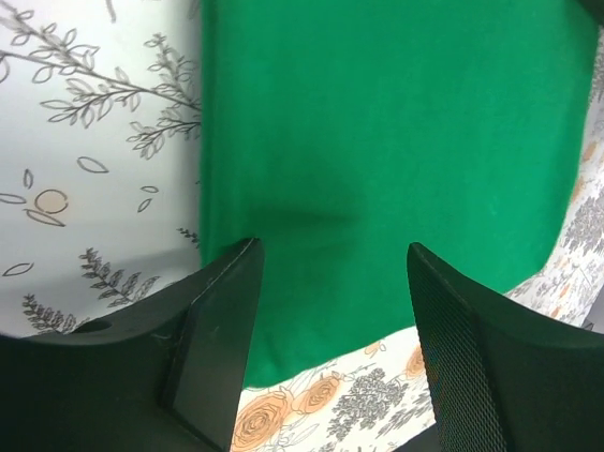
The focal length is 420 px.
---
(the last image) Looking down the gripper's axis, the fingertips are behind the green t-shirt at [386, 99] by 5.3 cm.
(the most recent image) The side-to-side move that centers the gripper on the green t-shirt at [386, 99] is 2.1 cm right.
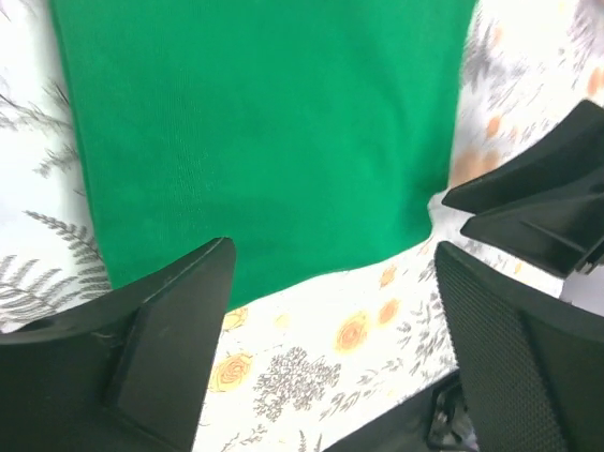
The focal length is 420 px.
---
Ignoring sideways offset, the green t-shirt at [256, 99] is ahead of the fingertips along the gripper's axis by 8.3 cm.
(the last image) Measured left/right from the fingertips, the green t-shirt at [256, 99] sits 3.6 cm left.
